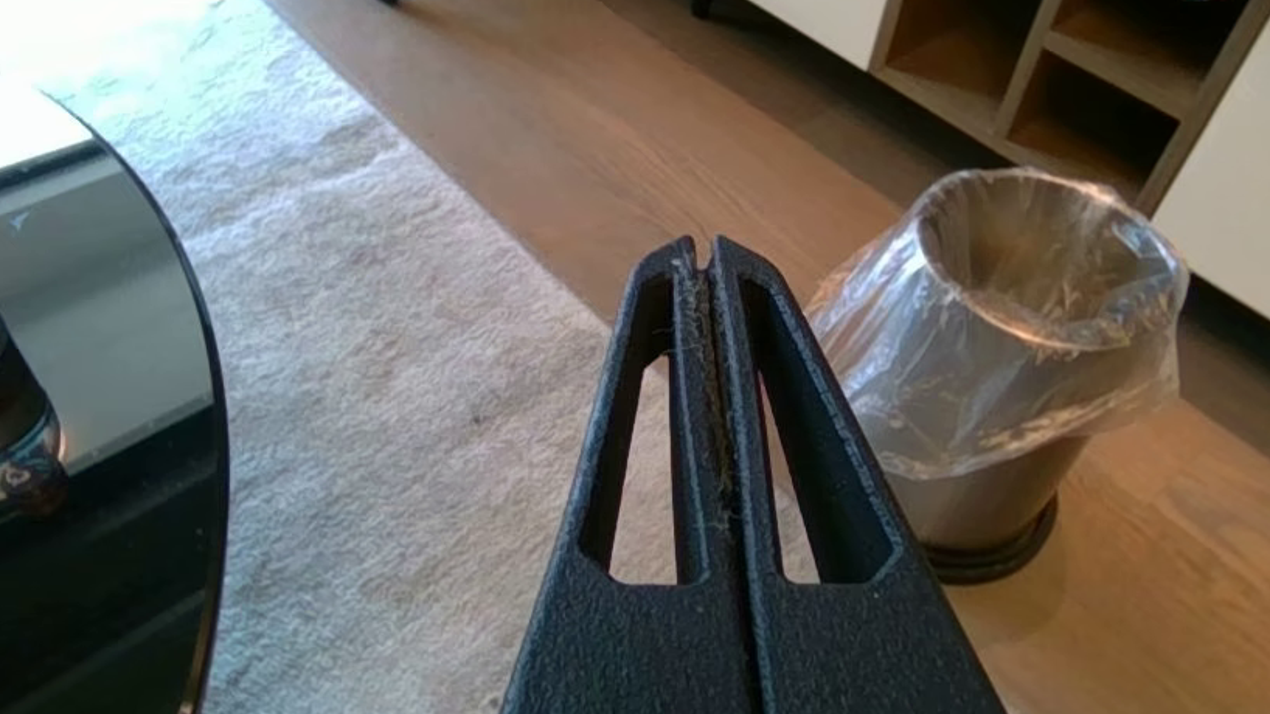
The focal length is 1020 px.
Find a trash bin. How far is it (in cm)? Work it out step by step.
Position in the image: (997, 317)
Edges: (893, 226), (1084, 443)
Apparent span = √((1084 − 893)² + (443 − 226)²) = 289 px
True span ≈ 20.7 cm
Distance from the camera = focal length × true span / apparent span = 1020 × 20.7 / 289 = 73.1 cm
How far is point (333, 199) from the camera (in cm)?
121.5
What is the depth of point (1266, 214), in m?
0.953
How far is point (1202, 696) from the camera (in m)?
0.847
